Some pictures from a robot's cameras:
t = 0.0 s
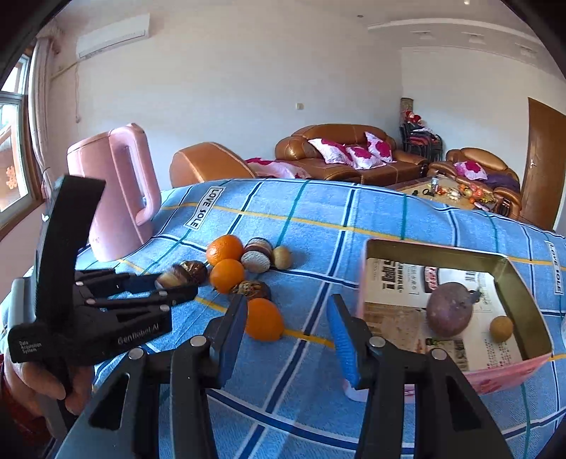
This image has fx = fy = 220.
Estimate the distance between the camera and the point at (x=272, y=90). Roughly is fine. 204 cm
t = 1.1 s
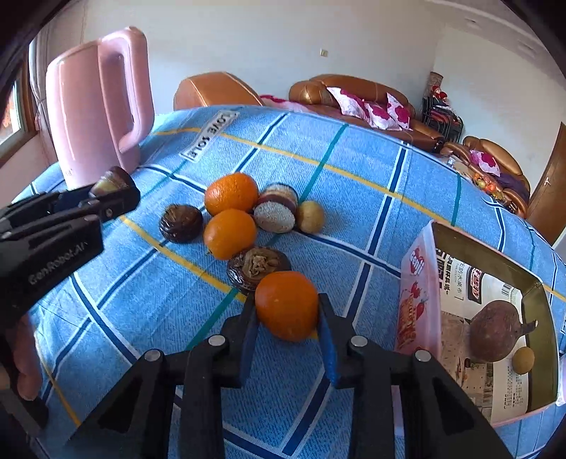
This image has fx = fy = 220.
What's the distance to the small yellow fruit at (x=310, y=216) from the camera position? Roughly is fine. 17 cm
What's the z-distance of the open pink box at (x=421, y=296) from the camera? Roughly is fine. 11 cm
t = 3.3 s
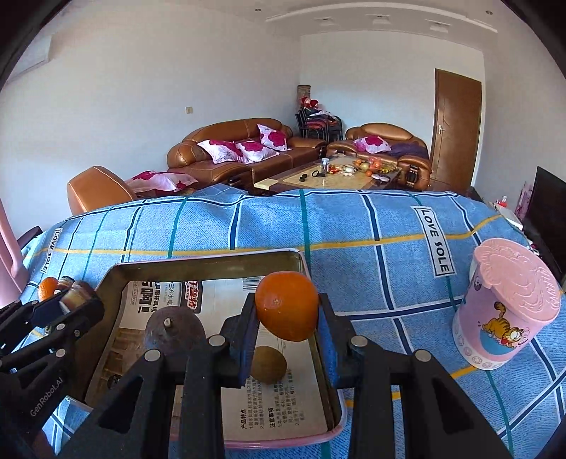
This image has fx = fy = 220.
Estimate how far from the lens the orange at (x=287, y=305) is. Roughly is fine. 10 cm
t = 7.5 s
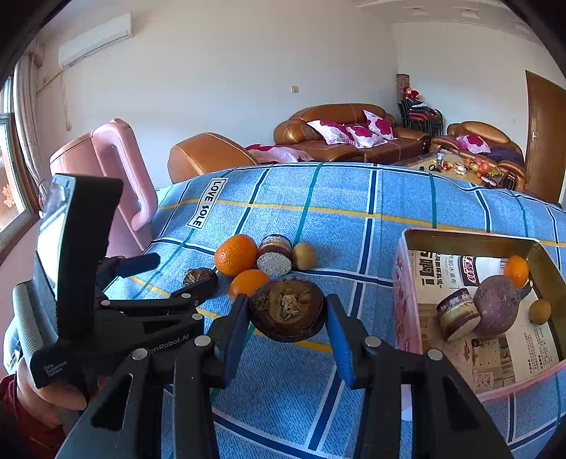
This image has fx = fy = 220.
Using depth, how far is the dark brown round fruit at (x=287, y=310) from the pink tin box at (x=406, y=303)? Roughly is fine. 8 cm
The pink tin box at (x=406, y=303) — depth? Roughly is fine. 13 cm
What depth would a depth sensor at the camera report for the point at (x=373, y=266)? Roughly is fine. 21 cm
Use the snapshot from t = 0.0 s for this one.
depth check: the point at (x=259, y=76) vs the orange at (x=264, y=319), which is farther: The point at (x=259, y=76)
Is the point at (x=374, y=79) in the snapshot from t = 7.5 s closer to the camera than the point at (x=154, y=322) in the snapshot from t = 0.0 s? No
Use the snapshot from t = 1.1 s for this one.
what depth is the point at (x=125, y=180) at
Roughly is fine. 12 cm
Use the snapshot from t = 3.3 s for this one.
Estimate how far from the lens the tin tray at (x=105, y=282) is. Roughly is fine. 16 cm
